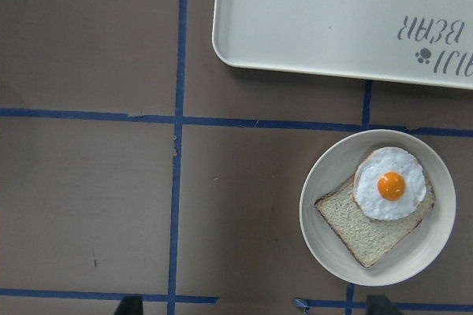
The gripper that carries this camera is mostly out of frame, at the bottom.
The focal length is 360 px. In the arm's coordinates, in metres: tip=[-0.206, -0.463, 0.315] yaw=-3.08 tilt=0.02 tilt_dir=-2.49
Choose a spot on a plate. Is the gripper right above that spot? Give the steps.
Plate: at (414, 253)
Going straight down, the gripper lands at: (228, 193)
Error right in the picture ≈ 0.242 m
Error up in the picture ≈ -0.080 m
Picture right, in the arm's axes = (cos(yaw), sin(yaw)) = (cos(-3.08), sin(-3.08)) = (-0.998, -0.062)
Picture up, in the arm's axes = (-sin(yaw), cos(yaw)) = (0.062, -0.998)
Move = error right * picture right + error up * picture up = 0.242 * (-0.998, -0.062) + (-0.080) * (0.062, -0.998) = (-0.246, 0.065) m
Target = tip + move = (-0.206, -0.463) + (-0.246, 0.065) = (-0.452, -0.398) m
Distance to move = sqrt((-0.246)^2 + 0.065^2) = 0.254 m
Lined up (within 0.02 m)? 0.254 >= 0.02, so no
